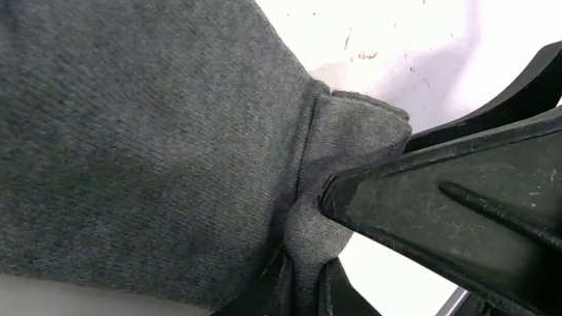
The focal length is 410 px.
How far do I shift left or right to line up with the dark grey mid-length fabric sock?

37 mm left

